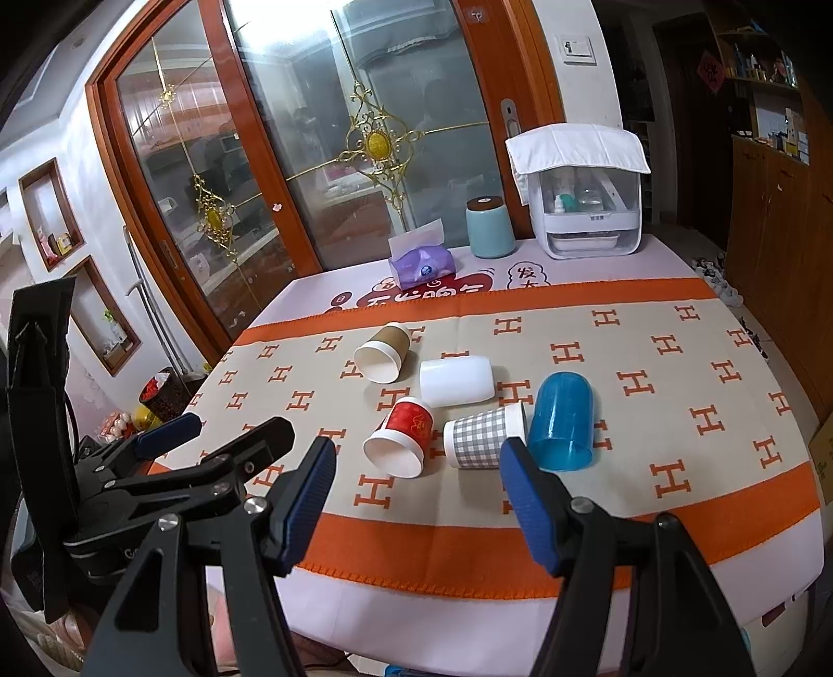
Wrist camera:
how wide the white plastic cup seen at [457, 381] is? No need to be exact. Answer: approx. 6 cm
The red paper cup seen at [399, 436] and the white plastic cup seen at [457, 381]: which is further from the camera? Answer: the white plastic cup
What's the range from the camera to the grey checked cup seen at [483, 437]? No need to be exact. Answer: approx. 31 cm
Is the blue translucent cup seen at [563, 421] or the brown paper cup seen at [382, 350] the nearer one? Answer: the blue translucent cup
